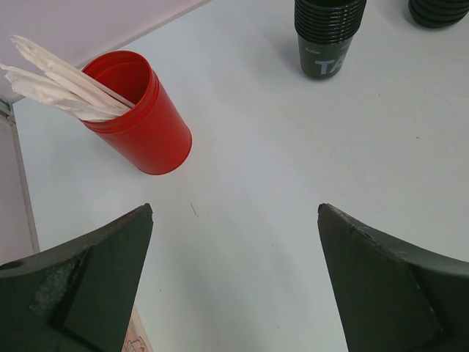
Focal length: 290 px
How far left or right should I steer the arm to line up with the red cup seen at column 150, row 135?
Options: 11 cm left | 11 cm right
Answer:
11 cm left
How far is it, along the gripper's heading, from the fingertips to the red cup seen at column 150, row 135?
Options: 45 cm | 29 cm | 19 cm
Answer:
19 cm
